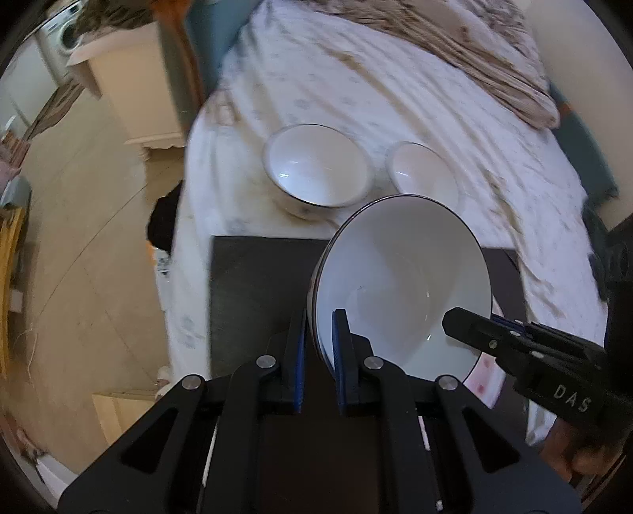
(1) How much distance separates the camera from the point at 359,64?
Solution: That's 37.4 cm.
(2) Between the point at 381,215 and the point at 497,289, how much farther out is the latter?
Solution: It's 18.1 cm deeper.
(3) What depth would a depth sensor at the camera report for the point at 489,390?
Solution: Approximately 22.6 cm.
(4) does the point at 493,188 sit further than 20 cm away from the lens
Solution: yes
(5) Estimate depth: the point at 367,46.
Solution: It's 45.9 cm away.
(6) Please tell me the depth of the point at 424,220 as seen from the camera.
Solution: The camera is 12.7 cm from the point at 424,220.
